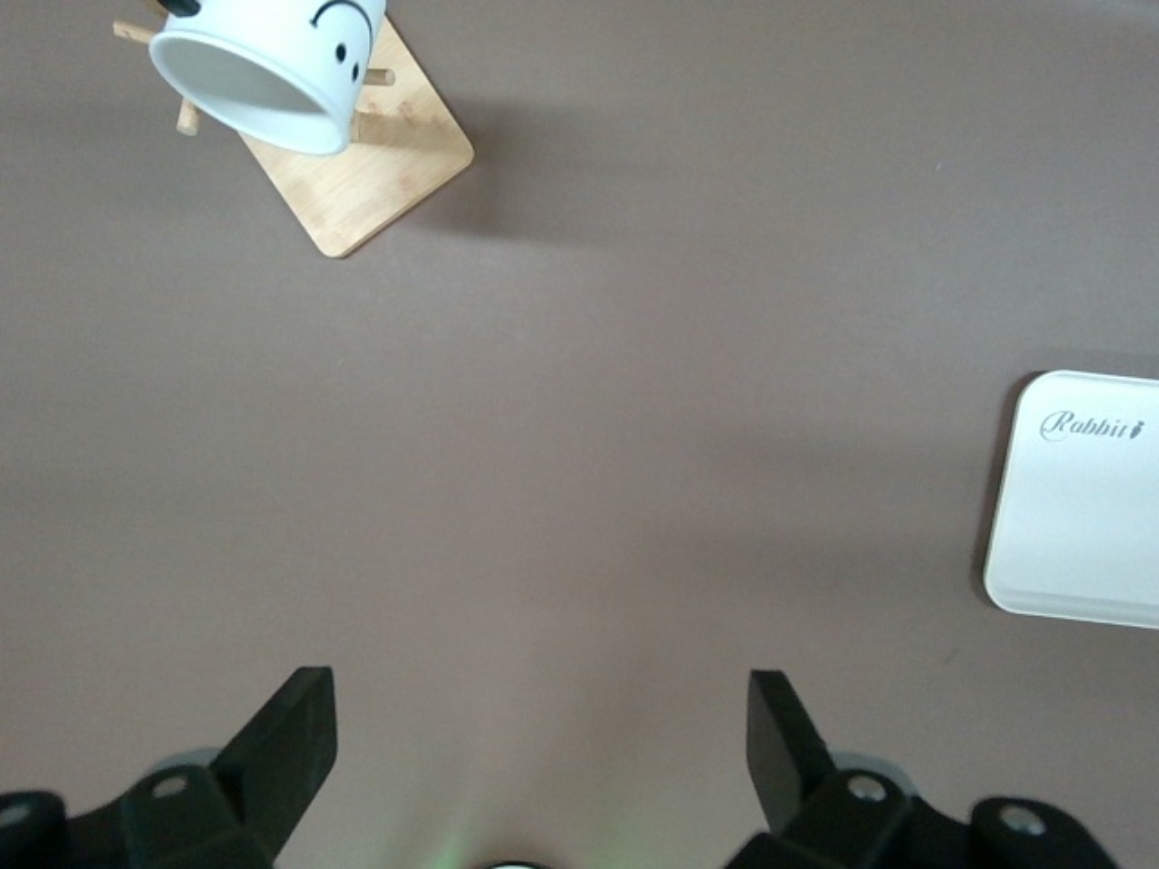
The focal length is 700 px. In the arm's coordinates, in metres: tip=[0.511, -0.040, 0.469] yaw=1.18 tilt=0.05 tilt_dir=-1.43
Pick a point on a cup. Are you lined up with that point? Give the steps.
Cup: at (276, 67)
Going straight down, the gripper lands at: (596, 451)
Gap right in the image ≈ -0.133 m
Gap up in the image ≈ 0.217 m
Image right, in the arm's axes = (cos(yaw), sin(yaw)) = (cos(1.18), sin(1.18)) = (0.381, 0.925)
Image up, in the arm's axes = (-sin(yaw), cos(yaw)) = (-0.925, 0.381)
Move = gap right * image right + gap up * image up = -0.133 * (0.381, 0.925) + 0.217 * (-0.925, 0.381) = (-0.251, -0.040) m
Target = tip + move = (0.511, -0.040) + (-0.251, -0.040) = (0.260, -0.080) m
Distance to move = sqrt((-0.251)^2 + (-0.040)^2) = 0.254 m
Lined up (within 0.02 m)? 0.254 >= 0.02, so no
